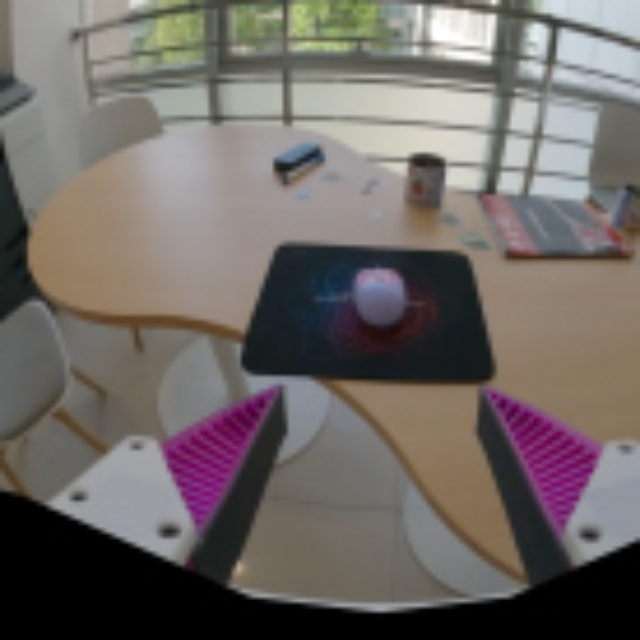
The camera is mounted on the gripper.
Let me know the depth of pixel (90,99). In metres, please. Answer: 1.94 m
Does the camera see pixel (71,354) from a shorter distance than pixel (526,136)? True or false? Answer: True
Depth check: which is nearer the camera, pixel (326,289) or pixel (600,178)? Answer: Pixel (326,289)
